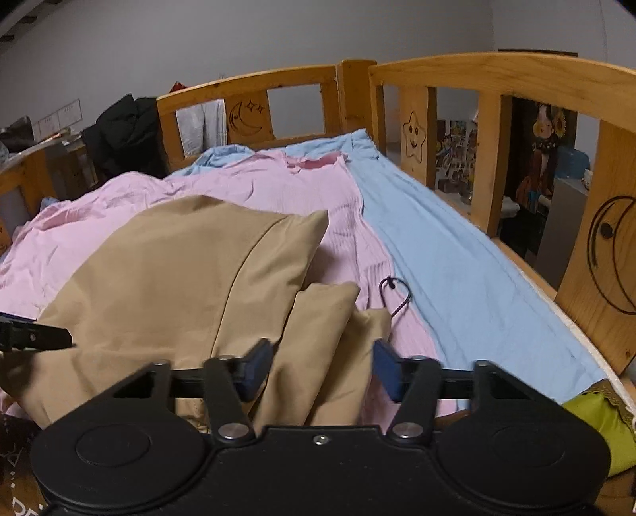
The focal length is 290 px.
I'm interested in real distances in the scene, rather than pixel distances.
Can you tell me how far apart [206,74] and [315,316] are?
235.8cm

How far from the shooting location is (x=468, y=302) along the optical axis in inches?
9.78

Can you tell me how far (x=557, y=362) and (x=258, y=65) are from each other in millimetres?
2387

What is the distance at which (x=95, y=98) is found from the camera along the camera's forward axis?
160.7 cm

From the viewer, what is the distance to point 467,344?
0.21 metres

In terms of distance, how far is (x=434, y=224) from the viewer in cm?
37.8

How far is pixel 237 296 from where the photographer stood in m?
0.22

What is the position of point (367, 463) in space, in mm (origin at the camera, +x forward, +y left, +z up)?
(47, -9, -36)

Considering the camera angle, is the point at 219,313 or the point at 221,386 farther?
the point at 219,313

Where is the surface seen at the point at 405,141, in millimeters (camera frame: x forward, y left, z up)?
(555, -180, 274)

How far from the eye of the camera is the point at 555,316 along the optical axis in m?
0.22

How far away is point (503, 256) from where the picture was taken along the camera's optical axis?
0.991ft

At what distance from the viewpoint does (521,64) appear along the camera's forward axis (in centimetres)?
19.6

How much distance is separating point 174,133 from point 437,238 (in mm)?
731

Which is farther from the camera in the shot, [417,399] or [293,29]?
[293,29]

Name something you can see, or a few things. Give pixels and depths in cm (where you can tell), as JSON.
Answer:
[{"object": "wooden bed rail", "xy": [489, 76], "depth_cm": 25.5}, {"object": "dark hanger hook", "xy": [394, 294]}, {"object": "blue sheet", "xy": [457, 270], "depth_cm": 29.1}]

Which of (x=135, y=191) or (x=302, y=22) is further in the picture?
(x=302, y=22)

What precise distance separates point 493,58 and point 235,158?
24.94 inches
